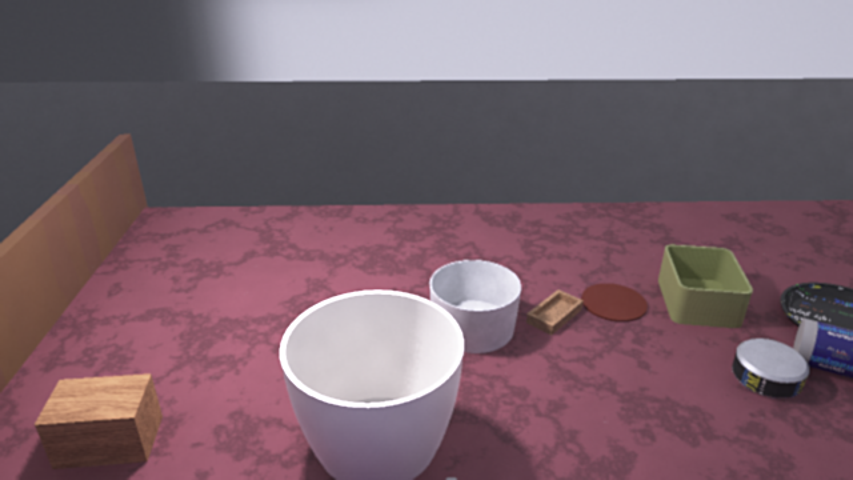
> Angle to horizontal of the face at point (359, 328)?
83°
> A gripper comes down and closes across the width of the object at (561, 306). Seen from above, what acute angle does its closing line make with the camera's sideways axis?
42°
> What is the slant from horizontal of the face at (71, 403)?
0°
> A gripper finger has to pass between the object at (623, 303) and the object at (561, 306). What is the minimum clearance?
7 mm
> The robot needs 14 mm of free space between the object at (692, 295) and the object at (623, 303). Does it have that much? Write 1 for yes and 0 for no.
1
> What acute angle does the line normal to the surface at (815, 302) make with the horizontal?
89°
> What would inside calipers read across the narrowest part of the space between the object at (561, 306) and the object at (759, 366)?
217 mm
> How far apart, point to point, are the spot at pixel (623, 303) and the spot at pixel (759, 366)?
219 mm
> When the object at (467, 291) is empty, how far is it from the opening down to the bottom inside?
69 mm
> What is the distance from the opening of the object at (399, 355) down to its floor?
141 mm
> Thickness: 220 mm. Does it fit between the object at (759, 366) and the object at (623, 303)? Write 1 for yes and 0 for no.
0
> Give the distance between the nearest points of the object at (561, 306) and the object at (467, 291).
20 mm
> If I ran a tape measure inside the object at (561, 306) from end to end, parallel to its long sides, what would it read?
75 mm
